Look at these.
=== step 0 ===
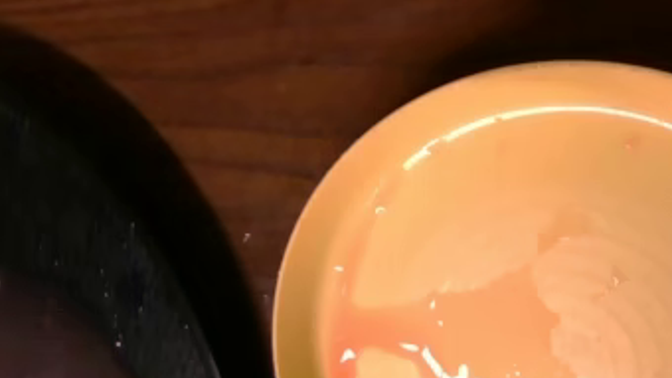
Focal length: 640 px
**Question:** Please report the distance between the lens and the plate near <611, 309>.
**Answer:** The depth is 188 millimetres.

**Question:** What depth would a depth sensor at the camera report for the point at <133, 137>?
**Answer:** 267 millimetres, roughly.

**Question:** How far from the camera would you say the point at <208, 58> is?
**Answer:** It's roughly 248 millimetres from the lens.

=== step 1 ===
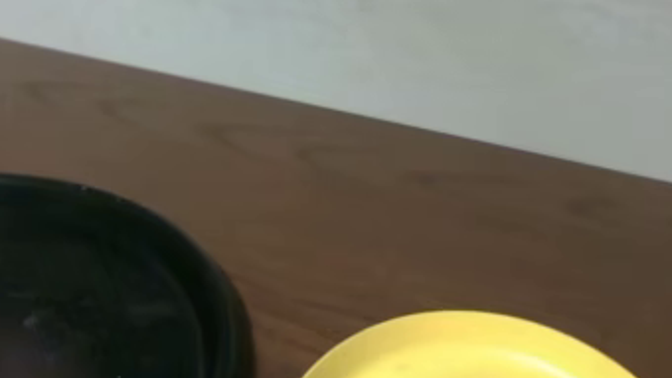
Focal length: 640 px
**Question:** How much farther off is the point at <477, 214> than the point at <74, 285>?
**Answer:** I'd say 115 millimetres.

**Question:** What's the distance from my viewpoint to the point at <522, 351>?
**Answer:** It's 324 millimetres away.

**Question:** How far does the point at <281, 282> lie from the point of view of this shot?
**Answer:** Its depth is about 404 millimetres.

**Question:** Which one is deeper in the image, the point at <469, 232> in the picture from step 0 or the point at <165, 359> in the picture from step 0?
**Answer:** Looks like the point at <165, 359> in the picture from step 0.

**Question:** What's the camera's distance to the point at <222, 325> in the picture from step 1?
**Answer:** 345 millimetres or so.

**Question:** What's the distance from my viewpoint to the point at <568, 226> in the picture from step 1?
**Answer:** 488 millimetres.

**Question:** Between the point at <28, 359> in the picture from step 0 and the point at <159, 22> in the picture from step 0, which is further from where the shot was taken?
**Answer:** That would be the point at <28, 359> in the picture from step 0.

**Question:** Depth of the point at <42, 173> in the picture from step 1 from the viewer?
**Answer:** The depth is 501 millimetres.

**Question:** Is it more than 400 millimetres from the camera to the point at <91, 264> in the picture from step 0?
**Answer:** no

